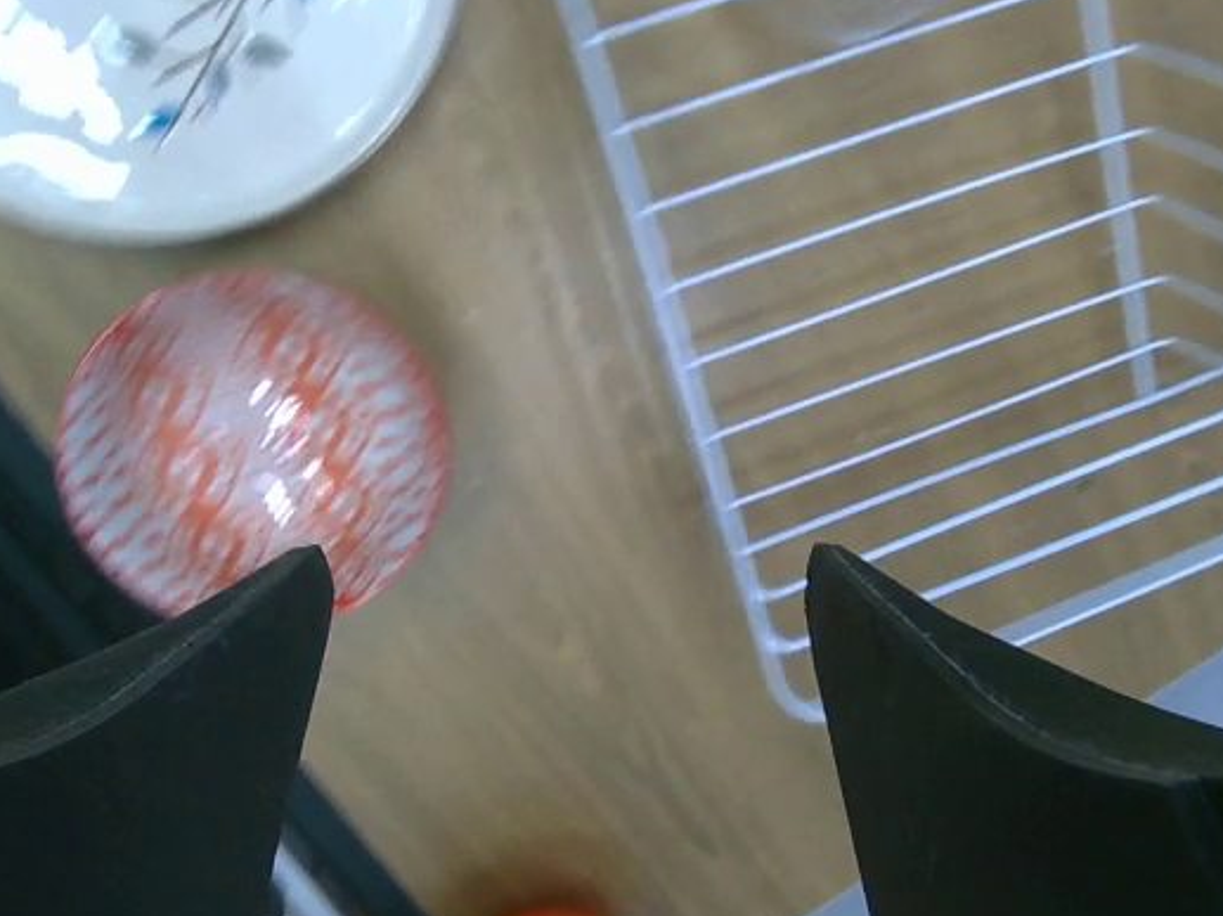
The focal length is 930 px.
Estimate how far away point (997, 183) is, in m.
0.377
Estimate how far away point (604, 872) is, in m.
0.424
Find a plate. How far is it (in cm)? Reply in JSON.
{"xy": [147, 57], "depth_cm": 29.5}
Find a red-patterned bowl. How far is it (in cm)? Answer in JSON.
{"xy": [251, 420], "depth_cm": 33.5}
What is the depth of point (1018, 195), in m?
0.380
